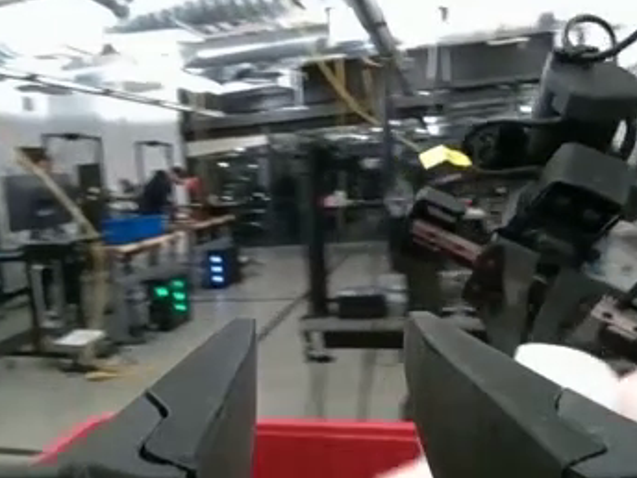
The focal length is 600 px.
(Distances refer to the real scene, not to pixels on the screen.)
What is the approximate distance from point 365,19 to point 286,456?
3.85 meters

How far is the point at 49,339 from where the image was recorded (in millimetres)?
4312

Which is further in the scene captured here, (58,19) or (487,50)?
(487,50)

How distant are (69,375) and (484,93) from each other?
4247 millimetres

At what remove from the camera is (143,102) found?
5.80 metres

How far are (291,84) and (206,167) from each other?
118.8 cm

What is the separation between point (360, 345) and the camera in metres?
1.36

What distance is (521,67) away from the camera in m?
5.54

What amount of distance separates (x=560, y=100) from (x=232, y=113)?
5.74 metres

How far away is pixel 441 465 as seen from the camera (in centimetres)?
8.9

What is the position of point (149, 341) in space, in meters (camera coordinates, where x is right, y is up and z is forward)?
(-1.367, -0.825, 4.731)

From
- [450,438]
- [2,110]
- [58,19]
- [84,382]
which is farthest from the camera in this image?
[2,110]

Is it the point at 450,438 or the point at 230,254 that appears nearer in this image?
the point at 450,438

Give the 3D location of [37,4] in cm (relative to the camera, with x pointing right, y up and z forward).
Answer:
(-219.2, 183.0, 445.9)

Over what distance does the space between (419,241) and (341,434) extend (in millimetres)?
279

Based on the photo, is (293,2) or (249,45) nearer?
(293,2)

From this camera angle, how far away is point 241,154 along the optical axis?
237.33 inches

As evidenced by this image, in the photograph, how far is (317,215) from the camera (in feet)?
4.54

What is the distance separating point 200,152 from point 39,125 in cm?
156.4

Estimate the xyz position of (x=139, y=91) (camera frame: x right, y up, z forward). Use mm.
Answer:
(-1764, 1449, 5743)

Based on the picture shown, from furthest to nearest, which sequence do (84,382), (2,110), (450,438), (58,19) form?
1. (2,110)
2. (58,19)
3. (84,382)
4. (450,438)

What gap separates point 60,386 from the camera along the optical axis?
3.83 m

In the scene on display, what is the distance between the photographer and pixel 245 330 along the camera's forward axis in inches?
3.76
